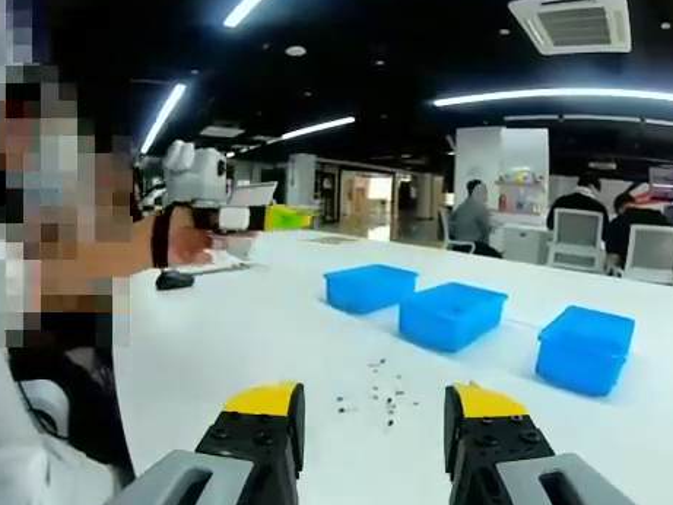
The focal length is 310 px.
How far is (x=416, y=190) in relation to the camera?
177.88 inches

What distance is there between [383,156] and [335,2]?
2.743 meters

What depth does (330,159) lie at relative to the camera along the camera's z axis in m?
4.810

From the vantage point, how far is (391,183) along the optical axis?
4578mm

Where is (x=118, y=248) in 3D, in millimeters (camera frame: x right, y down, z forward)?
(-273, -2, 315)

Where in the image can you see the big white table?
(660,429)

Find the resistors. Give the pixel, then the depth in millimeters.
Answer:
(389, 400), 301 millimeters

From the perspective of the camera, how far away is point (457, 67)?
9.376ft

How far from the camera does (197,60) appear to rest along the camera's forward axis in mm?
2938

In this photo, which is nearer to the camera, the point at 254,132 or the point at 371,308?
the point at 371,308

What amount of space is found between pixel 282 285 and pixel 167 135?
5801 millimetres

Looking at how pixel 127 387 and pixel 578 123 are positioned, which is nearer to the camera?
pixel 127 387

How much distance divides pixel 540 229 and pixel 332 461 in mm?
3342

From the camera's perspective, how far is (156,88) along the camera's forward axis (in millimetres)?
3305

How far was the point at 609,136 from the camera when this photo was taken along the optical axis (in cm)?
343.7

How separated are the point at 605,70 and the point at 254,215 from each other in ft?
12.184

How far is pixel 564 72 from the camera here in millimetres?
2224

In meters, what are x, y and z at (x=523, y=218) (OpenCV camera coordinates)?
(2.413, -0.438, 3.463)

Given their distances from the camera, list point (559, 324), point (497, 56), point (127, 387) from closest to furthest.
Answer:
point (127, 387), point (559, 324), point (497, 56)
